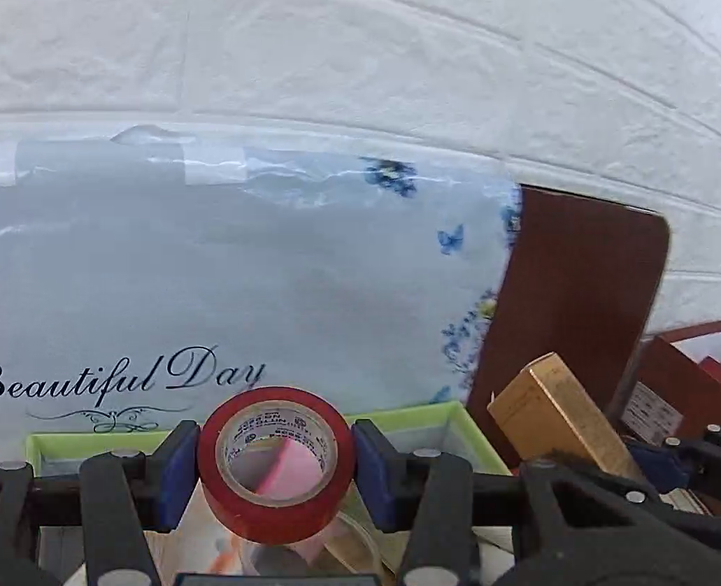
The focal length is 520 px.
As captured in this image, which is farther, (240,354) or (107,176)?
(240,354)

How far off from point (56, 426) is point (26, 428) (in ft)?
0.058

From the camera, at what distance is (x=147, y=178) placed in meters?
0.215

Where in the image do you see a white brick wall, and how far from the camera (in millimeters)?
(283, 5), 227 millimeters

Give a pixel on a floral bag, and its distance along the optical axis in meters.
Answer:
(115, 292), 0.230 meters

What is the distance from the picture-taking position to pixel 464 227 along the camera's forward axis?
0.987 ft

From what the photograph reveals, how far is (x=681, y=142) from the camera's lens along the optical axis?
0.399m

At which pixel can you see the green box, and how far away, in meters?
(465, 431), 0.342 meters

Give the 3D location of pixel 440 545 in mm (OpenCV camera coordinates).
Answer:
(13, 37, 70)

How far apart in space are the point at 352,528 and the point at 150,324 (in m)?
0.154

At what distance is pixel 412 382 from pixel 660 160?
0.297m

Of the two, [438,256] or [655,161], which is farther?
[655,161]

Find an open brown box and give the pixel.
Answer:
[715, 377]

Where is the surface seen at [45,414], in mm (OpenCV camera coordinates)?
(-169, 67, 239)

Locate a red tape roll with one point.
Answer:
(277, 482)

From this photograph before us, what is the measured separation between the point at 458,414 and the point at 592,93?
0.816 feet

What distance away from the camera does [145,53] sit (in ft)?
0.690

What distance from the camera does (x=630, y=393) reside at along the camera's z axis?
0.511 meters

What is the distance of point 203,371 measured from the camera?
269mm

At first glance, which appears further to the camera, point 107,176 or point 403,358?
point 403,358

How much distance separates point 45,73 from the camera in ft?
0.631

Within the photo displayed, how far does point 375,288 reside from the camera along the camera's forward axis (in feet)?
0.959
